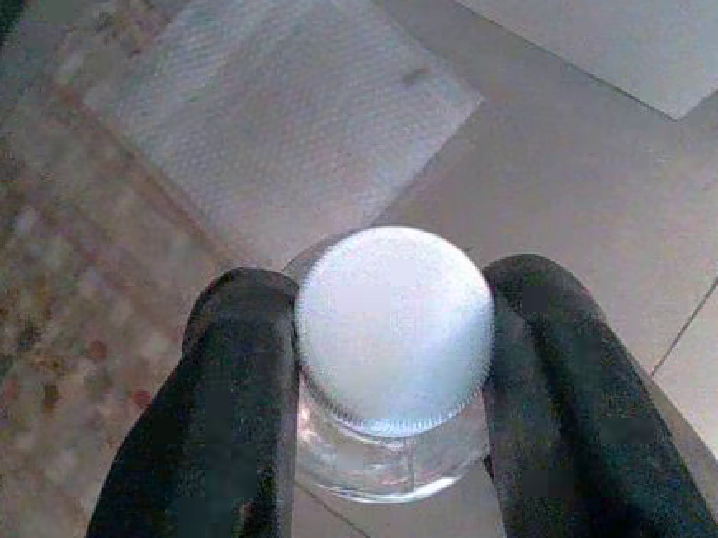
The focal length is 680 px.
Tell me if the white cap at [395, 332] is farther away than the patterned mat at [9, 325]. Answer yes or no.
no

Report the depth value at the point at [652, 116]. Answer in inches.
approximately 24.1 in

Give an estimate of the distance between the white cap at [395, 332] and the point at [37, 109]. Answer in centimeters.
approximately 77.2 cm

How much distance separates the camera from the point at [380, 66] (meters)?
approximately 0.656 m

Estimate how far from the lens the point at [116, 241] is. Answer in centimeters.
approximately 71.7 cm

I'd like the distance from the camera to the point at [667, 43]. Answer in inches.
approximately 19.0 in

